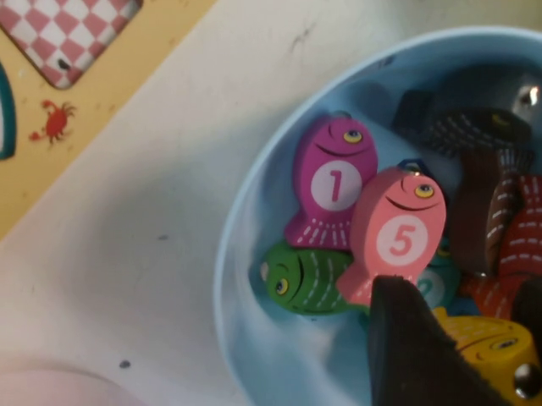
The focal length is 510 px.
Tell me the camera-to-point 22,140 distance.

0.153 metres

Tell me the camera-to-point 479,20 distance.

0.168 metres

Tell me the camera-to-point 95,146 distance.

0.159 metres

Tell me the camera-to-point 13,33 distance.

0.146 metres

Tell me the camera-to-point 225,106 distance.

0.163 metres

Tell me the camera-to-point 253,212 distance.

0.150 metres

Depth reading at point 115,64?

0.151 metres

